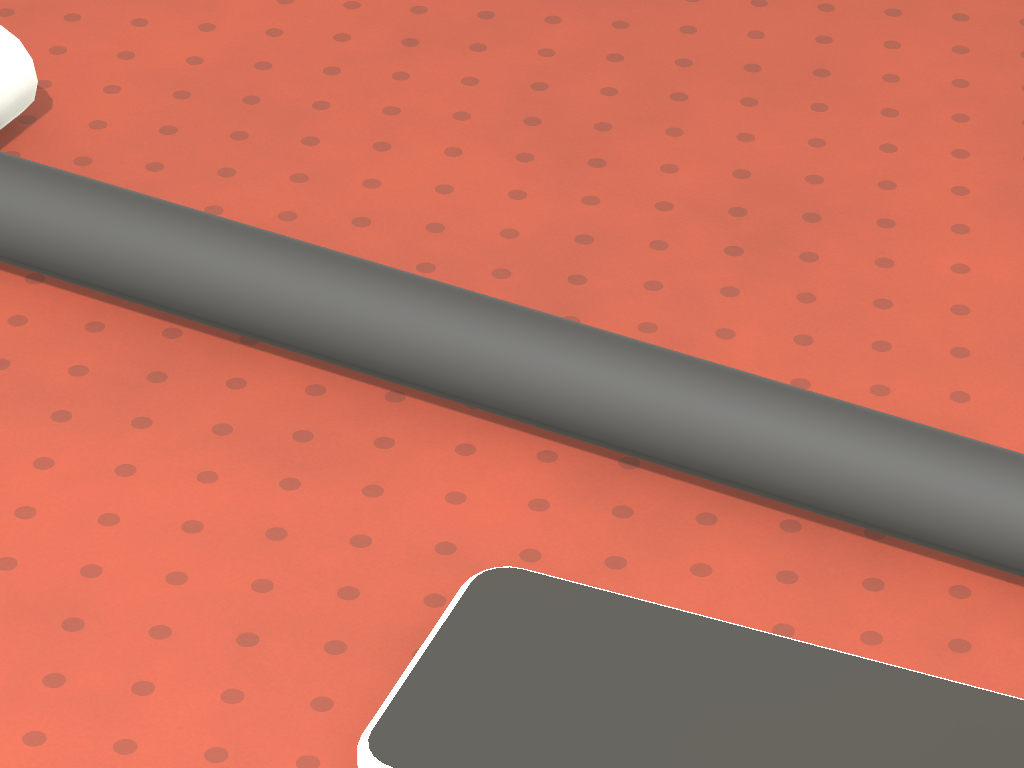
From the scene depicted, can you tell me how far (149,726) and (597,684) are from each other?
0.090 meters

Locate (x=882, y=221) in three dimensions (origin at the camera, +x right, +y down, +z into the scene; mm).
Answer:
(91, -40, 855)

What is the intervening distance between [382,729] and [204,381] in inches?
5.44

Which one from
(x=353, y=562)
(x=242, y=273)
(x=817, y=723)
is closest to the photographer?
(x=817, y=723)

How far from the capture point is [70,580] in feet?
2.392

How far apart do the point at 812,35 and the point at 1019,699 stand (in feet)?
0.944

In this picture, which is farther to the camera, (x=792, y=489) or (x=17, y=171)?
(x=17, y=171)

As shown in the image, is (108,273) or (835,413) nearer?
(835,413)

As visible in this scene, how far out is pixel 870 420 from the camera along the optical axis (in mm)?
740

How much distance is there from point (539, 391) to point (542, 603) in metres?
0.065

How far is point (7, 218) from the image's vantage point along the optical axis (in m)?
0.811

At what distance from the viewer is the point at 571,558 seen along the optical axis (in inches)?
29.12

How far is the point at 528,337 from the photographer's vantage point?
2.510ft

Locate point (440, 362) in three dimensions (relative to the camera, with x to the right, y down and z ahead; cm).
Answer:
(-1.6, -0.5, 77.1)

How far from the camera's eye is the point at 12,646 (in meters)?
0.711

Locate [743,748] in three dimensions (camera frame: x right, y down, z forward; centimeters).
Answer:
(4.5, 7.1, 67.7)

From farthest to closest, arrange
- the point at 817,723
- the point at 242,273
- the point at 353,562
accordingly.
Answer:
the point at 242,273
the point at 353,562
the point at 817,723

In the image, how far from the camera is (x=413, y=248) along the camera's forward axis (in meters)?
0.840

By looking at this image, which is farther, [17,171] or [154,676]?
[17,171]

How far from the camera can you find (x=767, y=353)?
80.6 centimetres

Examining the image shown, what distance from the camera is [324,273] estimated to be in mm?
784

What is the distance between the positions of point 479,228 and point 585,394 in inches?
4.01

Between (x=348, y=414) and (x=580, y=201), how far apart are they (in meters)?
0.108
